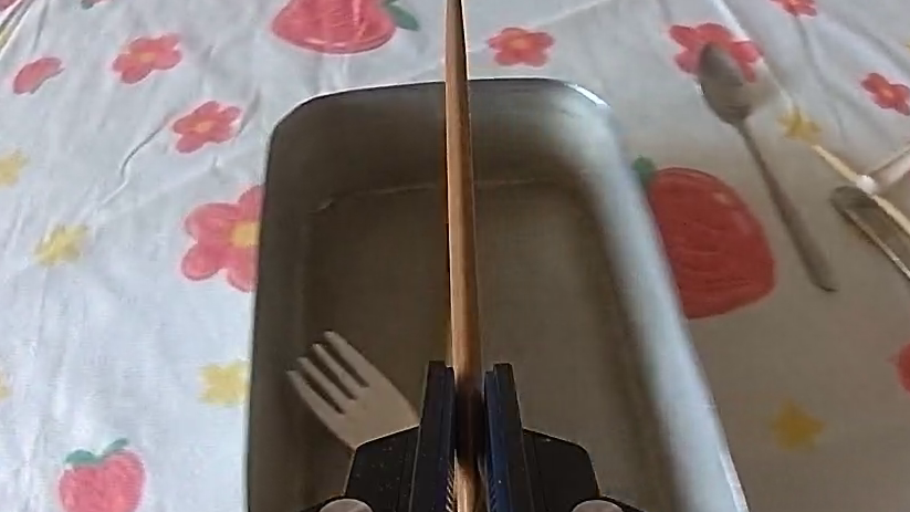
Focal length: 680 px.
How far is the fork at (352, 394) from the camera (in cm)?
21.5
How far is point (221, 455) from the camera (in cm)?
20.8
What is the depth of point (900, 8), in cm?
40.2
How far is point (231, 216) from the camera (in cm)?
27.4
